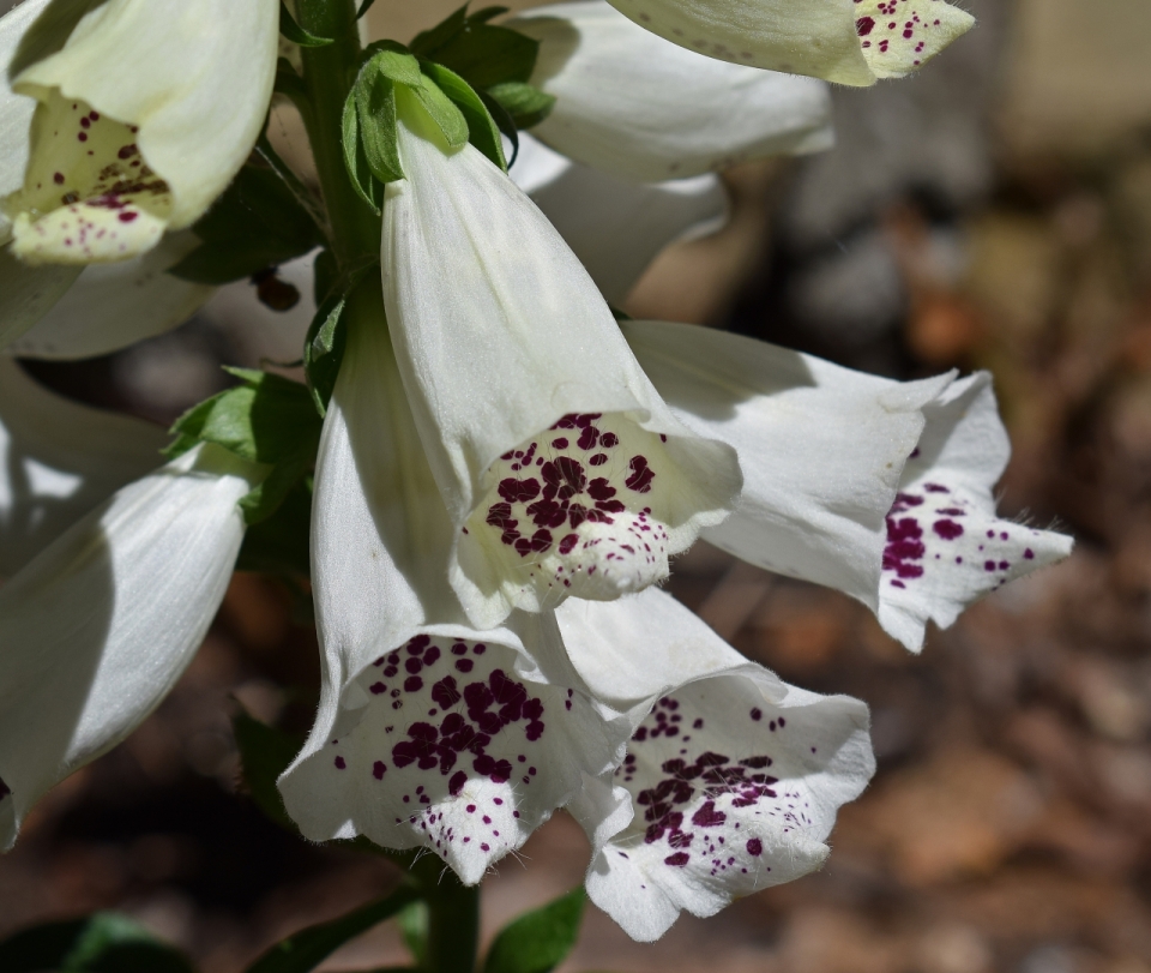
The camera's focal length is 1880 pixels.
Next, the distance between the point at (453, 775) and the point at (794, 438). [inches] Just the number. 2
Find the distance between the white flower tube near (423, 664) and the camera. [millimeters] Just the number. 166
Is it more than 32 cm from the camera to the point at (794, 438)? no
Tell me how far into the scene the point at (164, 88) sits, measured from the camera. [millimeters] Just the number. 141
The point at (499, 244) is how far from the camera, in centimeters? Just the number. 16
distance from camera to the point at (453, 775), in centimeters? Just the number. 17
